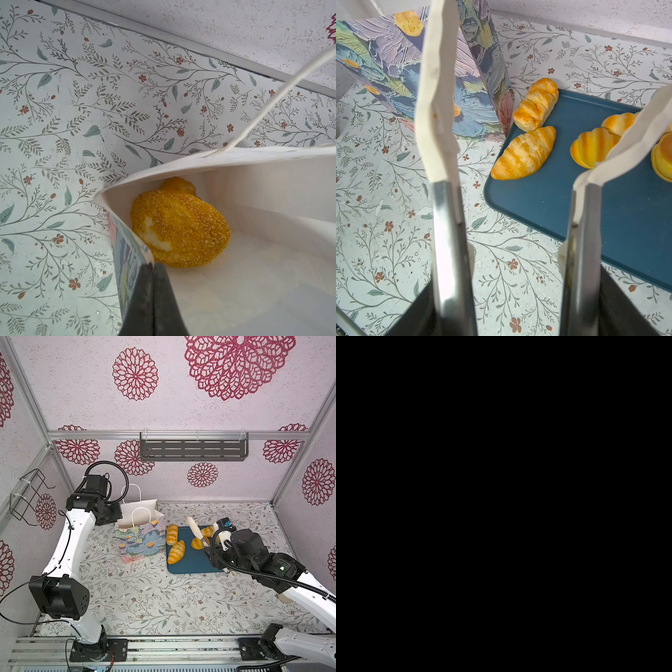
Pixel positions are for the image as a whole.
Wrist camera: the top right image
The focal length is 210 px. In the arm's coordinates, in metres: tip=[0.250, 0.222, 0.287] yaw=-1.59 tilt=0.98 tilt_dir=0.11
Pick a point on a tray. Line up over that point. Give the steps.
Tray: pixel (631, 225)
Where the gripper would land: (552, 269)
Error right in the image ≈ 0.129 m
Error up in the image ≈ 0.057 m
Image right, in the arm's axes = (cos(yaw), sin(yaw)) = (cos(-1.59), sin(-1.59)) = (-0.019, -1.000)
Image up, in the arm's axes = (-sin(yaw), cos(yaw)) = (1.000, -0.019)
Move = error right * image right + error up * image up = 0.129 * (-0.019, -1.000) + 0.057 * (1.000, -0.019) = (0.055, -0.130) m
New position = tip + move = (0.250, 0.222) + (0.055, -0.130) = (0.305, 0.092) m
Length of the move = sqrt(0.055^2 + (-0.130)^2) = 0.141 m
Lined up already (within 0.02 m)? 0.141 >= 0.02, so no
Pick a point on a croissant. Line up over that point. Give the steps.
Croissant: pixel (524, 153)
Where the gripper would land: (552, 269)
Error right in the image ≈ -0.034 m
Error up in the image ≈ 0.166 m
Image right, in the arm's axes = (cos(yaw), sin(yaw)) = (cos(-1.59), sin(-1.59)) = (-0.019, -1.000)
Image up, in the arm's axes = (-sin(yaw), cos(yaw)) = (1.000, -0.019)
Move = error right * image right + error up * image up = -0.034 * (-0.019, -1.000) + 0.166 * (1.000, -0.019) = (0.167, 0.031) m
New position = tip + move = (0.250, 0.222) + (0.167, 0.031) = (0.417, 0.253) m
Length of the move = sqrt(0.167^2 + 0.031^2) = 0.170 m
Lined up already (within 0.02 m)? 0.170 >= 0.02, so no
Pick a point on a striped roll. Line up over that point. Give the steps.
Striped roll: pixel (535, 104)
Where the gripper would land: (552, 269)
Error right in the image ≈ -0.011 m
Error up in the image ≈ 0.266 m
Image right, in the arm's axes = (cos(yaw), sin(yaw)) = (cos(-1.59), sin(-1.59)) = (-0.019, -1.000)
Image up, in the arm's axes = (-sin(yaw), cos(yaw)) = (1.000, -0.019)
Move = error right * image right + error up * image up = -0.011 * (-0.019, -1.000) + 0.266 * (1.000, -0.019) = (0.266, 0.006) m
New position = tip + move = (0.250, 0.222) + (0.266, 0.006) = (0.516, 0.228) m
Length of the move = sqrt(0.266^2 + 0.006^2) = 0.266 m
Lined up already (within 0.02 m)? 0.266 >= 0.02, so no
